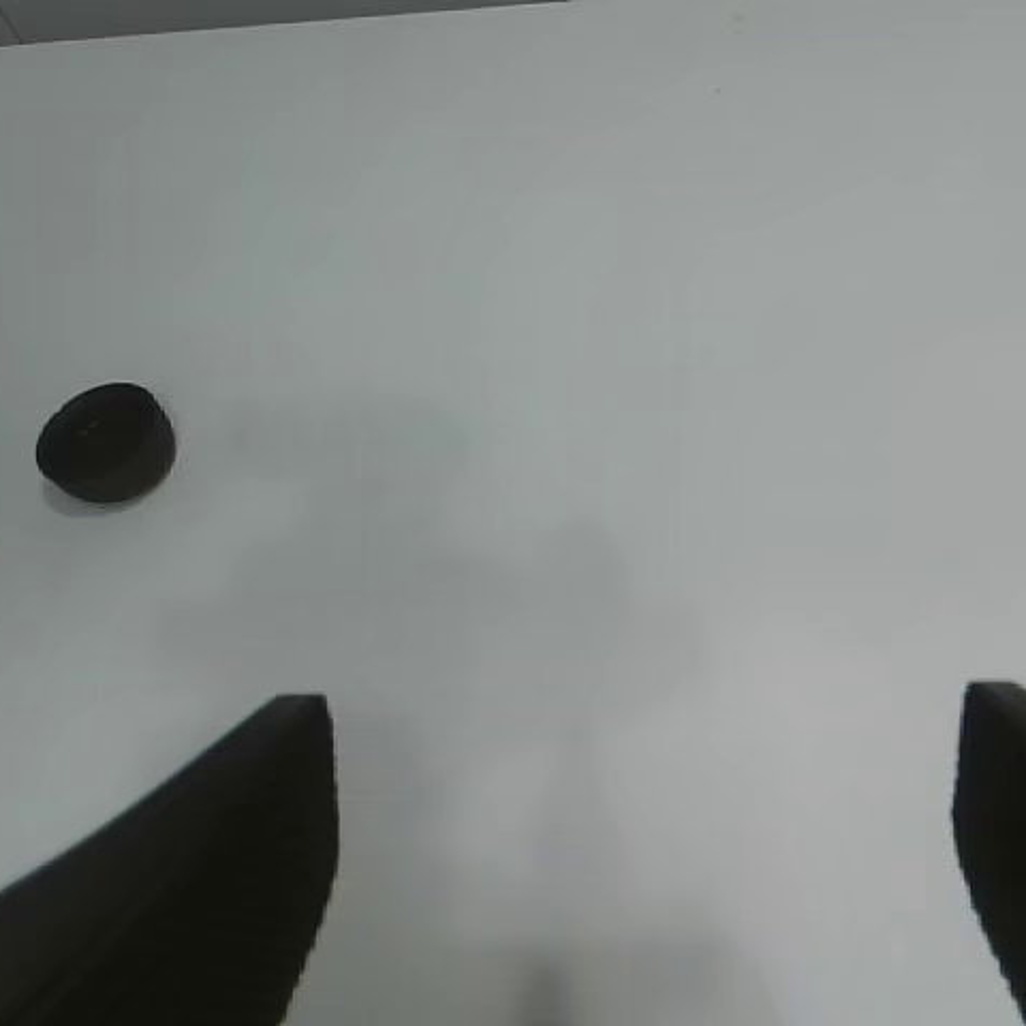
Before I do anything, I need to know how wide the teacup is. Report lengths in inches. Digits only. -> 1.9
Give me the depth of the teacup. Report lengths in inches. Digits only. -> 16.6
